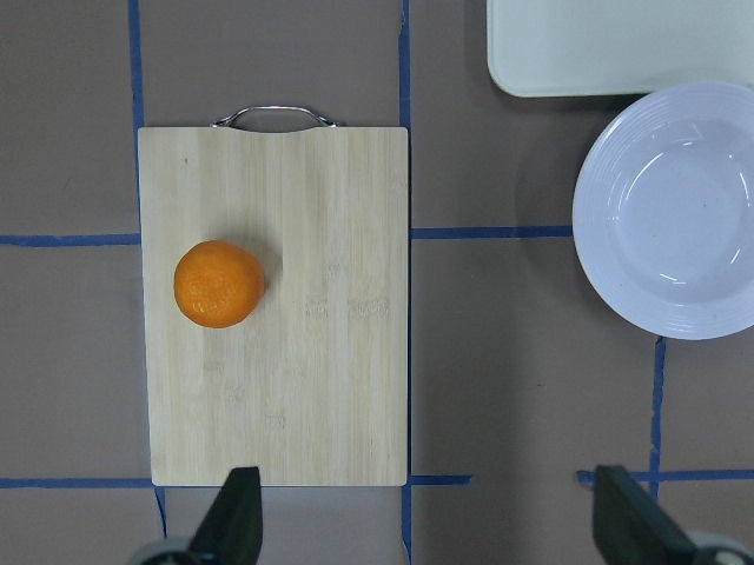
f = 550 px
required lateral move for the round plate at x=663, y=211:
right
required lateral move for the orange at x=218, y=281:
left
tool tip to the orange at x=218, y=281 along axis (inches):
11
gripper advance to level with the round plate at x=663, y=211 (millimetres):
354
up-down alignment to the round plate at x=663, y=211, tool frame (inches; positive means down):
-3
